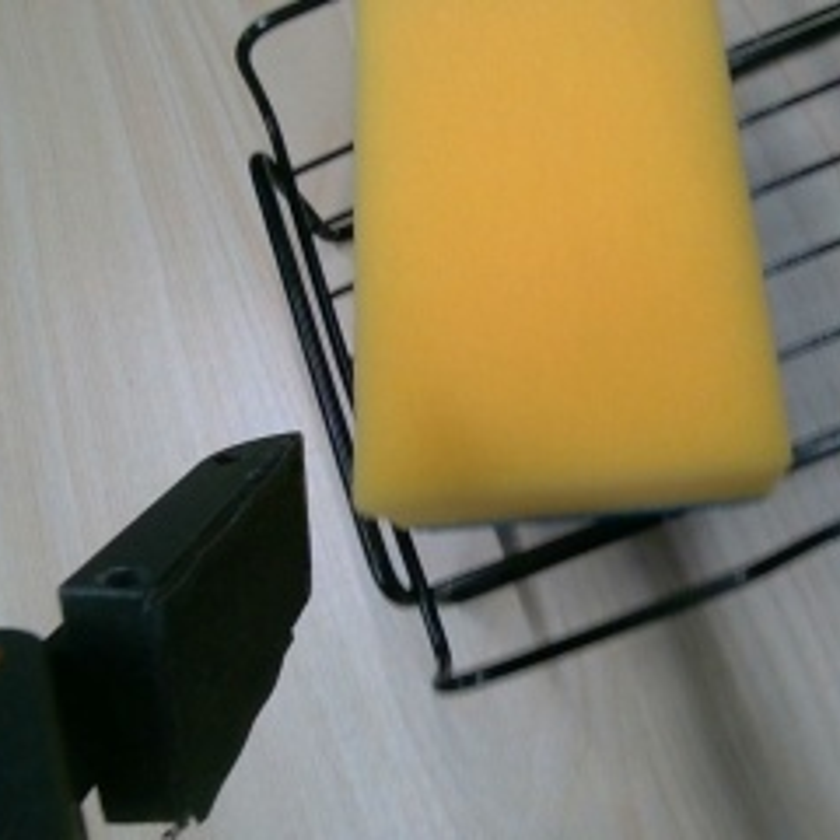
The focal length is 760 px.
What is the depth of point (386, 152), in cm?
13.3
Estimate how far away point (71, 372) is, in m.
0.218
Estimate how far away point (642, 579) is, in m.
0.177
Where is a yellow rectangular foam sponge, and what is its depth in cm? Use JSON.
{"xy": [568, 376], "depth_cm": 11.9}
